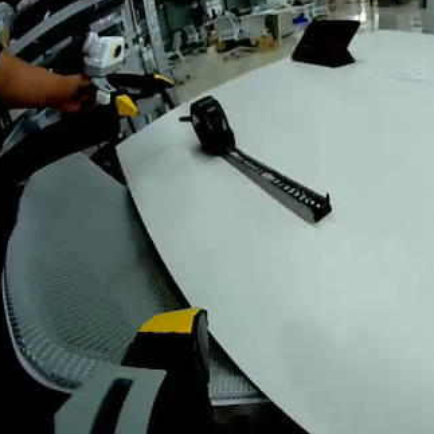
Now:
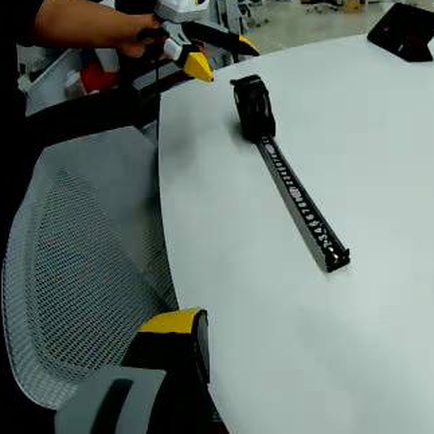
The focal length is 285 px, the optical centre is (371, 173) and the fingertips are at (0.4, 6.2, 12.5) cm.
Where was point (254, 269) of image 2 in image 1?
[247, 243]
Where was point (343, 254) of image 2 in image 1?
[324, 202]
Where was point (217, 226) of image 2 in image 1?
[202, 222]
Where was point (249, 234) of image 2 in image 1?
[234, 219]
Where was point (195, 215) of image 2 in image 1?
[179, 223]
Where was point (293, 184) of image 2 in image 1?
[264, 171]
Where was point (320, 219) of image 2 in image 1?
[296, 186]
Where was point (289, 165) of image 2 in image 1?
[255, 160]
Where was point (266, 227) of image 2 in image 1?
[249, 209]
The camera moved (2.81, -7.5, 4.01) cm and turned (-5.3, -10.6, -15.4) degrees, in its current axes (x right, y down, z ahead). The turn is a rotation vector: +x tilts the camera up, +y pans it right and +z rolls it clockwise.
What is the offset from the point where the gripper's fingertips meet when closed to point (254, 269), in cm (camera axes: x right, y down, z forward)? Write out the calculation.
Match in image 1: (247, 243)
Lens distortion: too large to triangulate
Estimated depth ≈ 24.8 cm
Right of the camera ≈ -11.3 cm
Down from the camera ≈ 9.3 cm
From the fingertips = (right, down, depth) - fingertips = (-11.3, 9.3, 24.8) - (0.4, 6.2, 12.5) = (-11.7, 3.1, 12.3) cm
Is that point where the fingertips would close? no
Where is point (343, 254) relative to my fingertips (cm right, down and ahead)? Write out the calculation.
Match in image 1: (324, 202)
Lens distortion: small
Corrected for the turn = (324, 202) rotated by (5.3, 10.6, 15.4) degrees = (374, 169)
Shift in y = 169 - 254 = -85 px
Pixels from centre = 169 - 173 = -4 px
Depth = (focal length · move down - pixels from centre · move ahead) / shift = (285 · (-7.5) - (-4) · 4.01) / (-85) = (-2137.5 - (-16.04)) / (-85) = -2121.46 / (-85) = 25.0 cm
Right of the camera ≈ -2.5 cm
Down from the camera ≈ 7.3 cm
From the fingertips = (right, down, depth) - fingertips = (-2.5, 7.3, 25.0) - (0.4, 6.2, 12.5) = (-2.9, 1.1, 12.5) cm
Is that point where the fingertips would close? no
